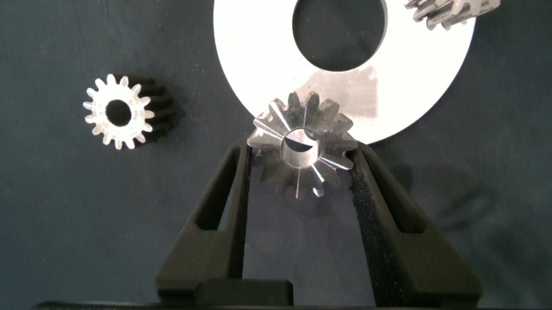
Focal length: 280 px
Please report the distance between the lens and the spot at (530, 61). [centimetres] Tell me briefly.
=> It's roughly 15.8 cm from the lens.
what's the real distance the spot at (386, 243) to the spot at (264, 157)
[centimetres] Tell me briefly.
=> Around 5.5 cm, point to point.
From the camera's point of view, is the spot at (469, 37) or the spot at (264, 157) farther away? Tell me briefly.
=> That would be the spot at (469, 37).
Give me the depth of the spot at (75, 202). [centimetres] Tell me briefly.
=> I'd estimate 20.4 cm.
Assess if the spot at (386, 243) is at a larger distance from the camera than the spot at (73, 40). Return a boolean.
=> false
